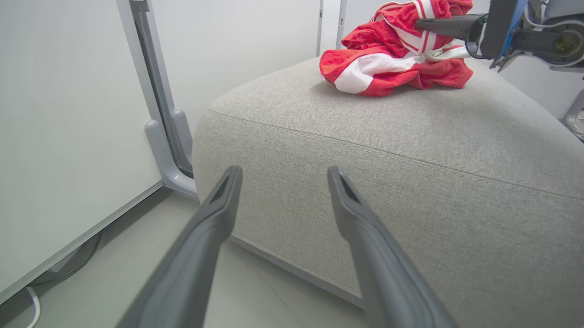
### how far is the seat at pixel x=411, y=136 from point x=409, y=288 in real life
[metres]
0.218

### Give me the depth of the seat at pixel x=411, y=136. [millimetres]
238

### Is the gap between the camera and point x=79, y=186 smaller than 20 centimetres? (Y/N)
N

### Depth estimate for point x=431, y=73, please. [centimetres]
30.7

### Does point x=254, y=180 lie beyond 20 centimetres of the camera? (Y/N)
Y

